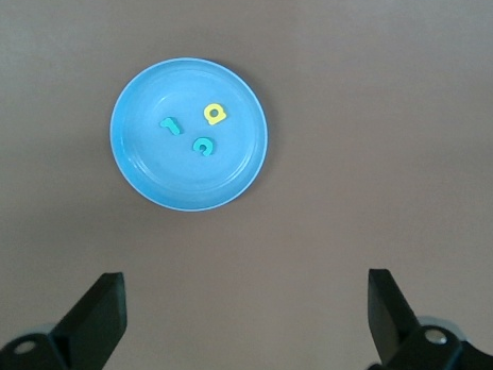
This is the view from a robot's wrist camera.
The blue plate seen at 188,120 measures 19.6 cm across.
